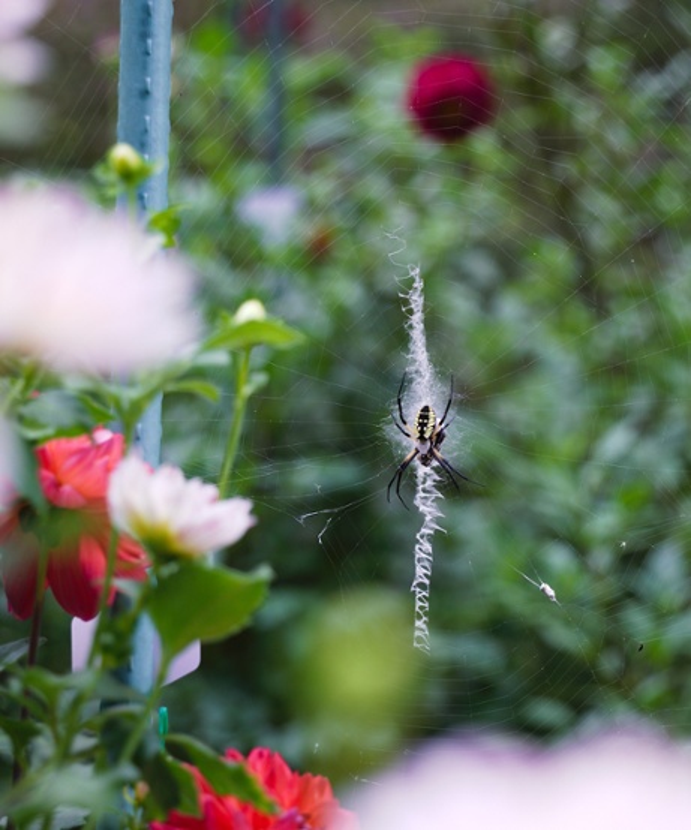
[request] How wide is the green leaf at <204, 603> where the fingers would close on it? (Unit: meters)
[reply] Close to 0.03 metres.
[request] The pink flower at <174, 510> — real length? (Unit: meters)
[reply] Roughly 0.05 metres at its longest.
